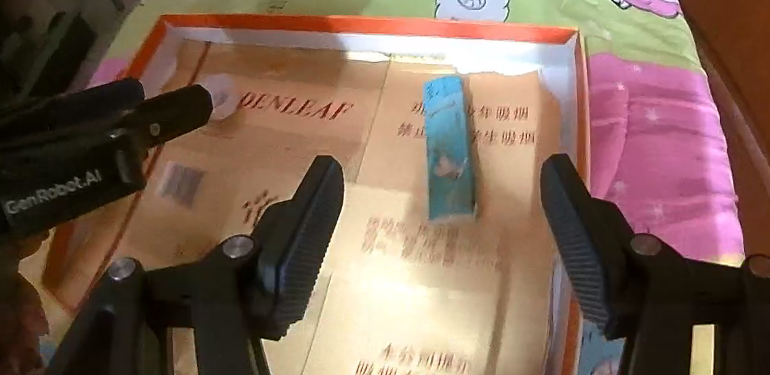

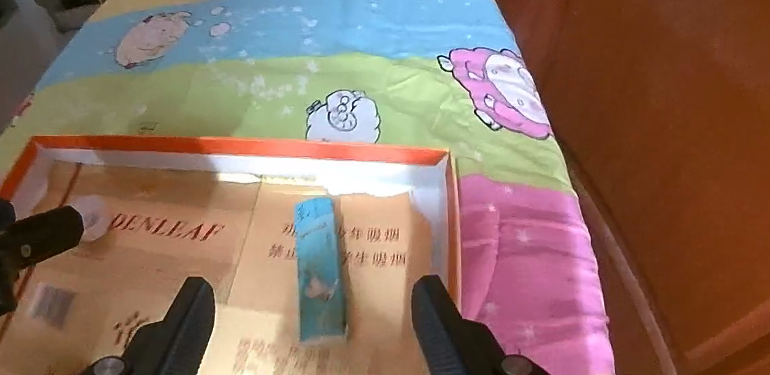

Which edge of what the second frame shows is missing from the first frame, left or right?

right

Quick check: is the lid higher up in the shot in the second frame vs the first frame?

no

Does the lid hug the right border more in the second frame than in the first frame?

no

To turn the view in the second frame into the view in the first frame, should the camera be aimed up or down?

down

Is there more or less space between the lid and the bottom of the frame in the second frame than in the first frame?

less

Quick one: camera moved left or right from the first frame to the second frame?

right

